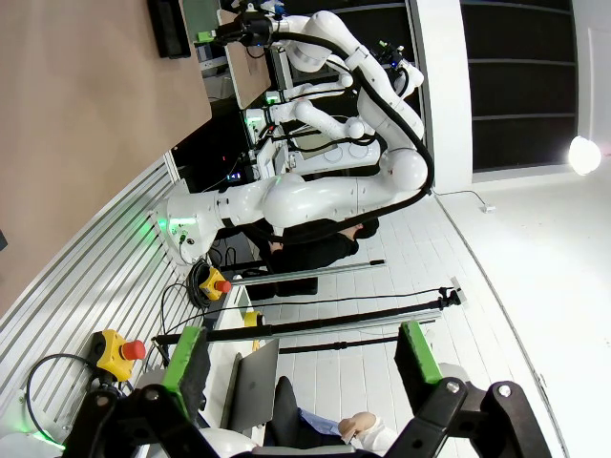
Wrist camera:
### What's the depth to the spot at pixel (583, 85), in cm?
Roughly 399.9 cm.

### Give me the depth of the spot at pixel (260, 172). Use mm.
Roughly 2064 mm.

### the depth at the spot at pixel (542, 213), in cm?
Roughly 401.0 cm.

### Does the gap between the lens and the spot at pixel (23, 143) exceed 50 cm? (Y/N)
N.

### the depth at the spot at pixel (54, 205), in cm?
Roughly 36.7 cm.

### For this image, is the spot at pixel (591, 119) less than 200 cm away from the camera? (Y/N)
N.

